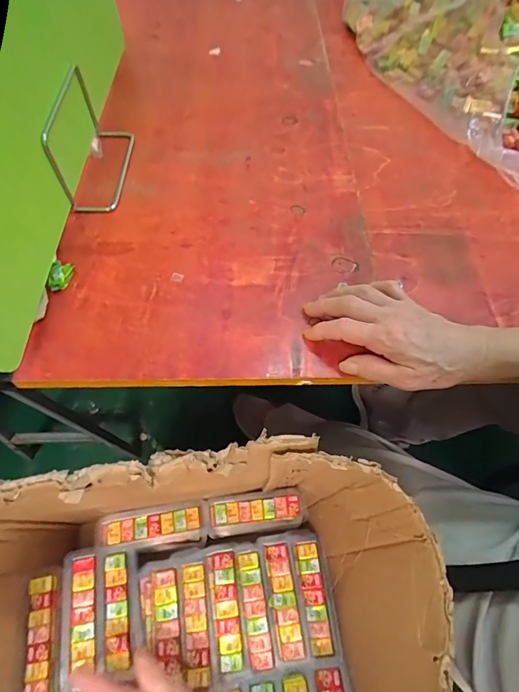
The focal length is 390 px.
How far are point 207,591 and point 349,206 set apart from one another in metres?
0.497

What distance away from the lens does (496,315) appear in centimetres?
39.0

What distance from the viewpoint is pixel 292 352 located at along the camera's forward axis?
14.48 inches

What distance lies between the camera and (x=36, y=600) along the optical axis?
47.5 centimetres

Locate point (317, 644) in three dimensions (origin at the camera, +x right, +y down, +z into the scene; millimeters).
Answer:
(69, 359, 470)

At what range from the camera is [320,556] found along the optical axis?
0.531m

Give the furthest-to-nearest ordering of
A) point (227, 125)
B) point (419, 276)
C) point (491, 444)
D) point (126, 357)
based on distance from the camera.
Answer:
point (491, 444)
point (227, 125)
point (419, 276)
point (126, 357)

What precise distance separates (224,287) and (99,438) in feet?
1.935

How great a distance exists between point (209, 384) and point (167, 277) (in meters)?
0.127

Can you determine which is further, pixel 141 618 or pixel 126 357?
pixel 141 618

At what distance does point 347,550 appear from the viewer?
46.6 cm

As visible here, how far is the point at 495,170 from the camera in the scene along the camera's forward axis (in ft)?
1.613

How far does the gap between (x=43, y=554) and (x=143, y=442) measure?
485 mm

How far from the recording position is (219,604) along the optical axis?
0.473 meters

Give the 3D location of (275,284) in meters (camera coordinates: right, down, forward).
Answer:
(0.016, -0.064, 0.404)

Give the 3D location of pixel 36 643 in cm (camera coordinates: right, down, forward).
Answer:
(-25.9, 34.7, 45.5)

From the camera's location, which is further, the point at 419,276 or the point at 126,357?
the point at 419,276

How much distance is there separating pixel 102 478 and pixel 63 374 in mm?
100

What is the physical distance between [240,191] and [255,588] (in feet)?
1.603

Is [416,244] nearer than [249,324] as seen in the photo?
No

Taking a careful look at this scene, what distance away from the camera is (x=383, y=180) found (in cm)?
49.1

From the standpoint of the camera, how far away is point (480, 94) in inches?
21.29

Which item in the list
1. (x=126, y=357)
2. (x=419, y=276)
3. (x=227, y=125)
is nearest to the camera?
(x=126, y=357)
